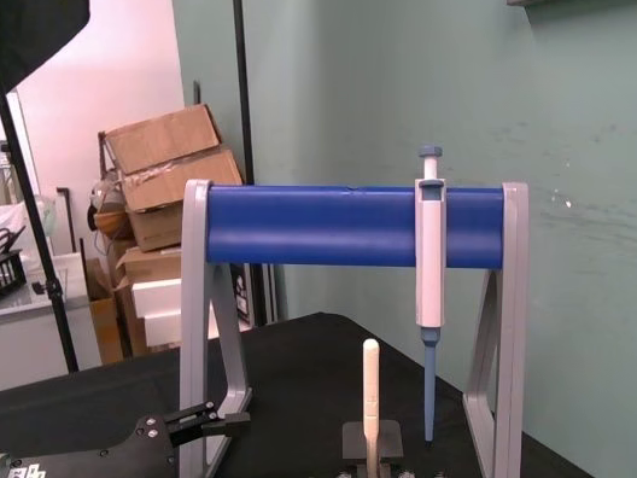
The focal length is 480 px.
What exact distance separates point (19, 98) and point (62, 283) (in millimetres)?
1390

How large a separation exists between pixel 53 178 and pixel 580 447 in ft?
7.732

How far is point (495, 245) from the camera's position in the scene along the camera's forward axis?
39.6cm

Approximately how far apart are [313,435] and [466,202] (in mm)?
296

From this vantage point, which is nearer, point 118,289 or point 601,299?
point 601,299

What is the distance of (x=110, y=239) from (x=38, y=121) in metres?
0.700

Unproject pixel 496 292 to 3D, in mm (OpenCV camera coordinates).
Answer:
(173, 52, 451)

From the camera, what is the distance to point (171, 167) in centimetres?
166.9

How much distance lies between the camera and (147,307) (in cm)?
160.8

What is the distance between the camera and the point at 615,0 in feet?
2.002

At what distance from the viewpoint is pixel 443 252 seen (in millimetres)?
380

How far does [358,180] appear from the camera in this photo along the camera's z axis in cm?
119.3

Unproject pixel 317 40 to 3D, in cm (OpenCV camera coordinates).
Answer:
(0.0, -51.6, 126.3)

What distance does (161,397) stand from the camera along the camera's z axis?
581mm

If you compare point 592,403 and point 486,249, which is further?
point 592,403

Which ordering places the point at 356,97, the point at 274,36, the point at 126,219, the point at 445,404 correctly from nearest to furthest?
the point at 445,404, the point at 356,97, the point at 274,36, the point at 126,219

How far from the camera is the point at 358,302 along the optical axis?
1282 millimetres

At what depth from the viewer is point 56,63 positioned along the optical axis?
2.202 metres

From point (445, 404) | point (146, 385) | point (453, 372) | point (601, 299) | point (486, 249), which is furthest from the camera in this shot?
point (453, 372)

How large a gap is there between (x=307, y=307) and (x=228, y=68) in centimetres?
98.1

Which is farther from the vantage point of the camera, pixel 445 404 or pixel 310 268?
pixel 310 268

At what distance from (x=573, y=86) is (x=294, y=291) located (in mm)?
1135

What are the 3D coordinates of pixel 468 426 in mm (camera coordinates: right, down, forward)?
(165, 206, 502)
